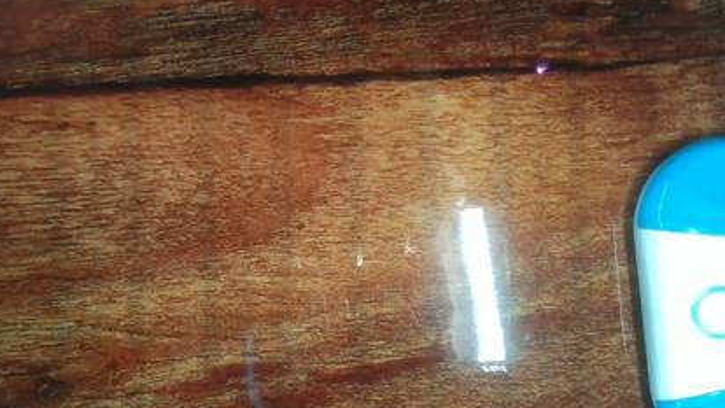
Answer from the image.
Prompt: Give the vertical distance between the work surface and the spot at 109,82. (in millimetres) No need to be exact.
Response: approx. 0 mm

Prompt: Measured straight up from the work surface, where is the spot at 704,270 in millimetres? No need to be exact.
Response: approx. 30 mm

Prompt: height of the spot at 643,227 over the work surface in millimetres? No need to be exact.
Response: approx. 17 mm

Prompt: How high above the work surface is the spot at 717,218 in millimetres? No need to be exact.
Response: approx. 30 mm

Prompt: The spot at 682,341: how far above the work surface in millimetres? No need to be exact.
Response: approx. 26 mm

